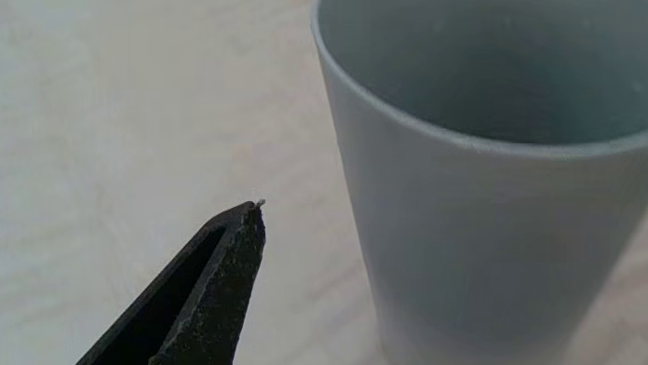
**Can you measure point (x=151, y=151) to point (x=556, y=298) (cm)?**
18.7 centimetres.

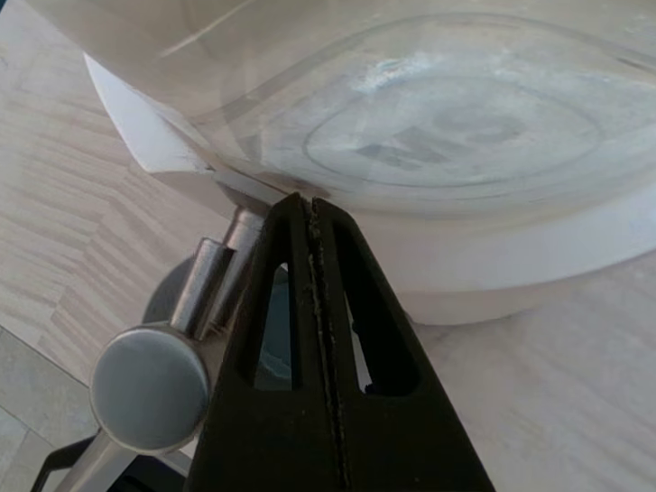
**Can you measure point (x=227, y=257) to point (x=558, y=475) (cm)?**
27.5 centimetres.

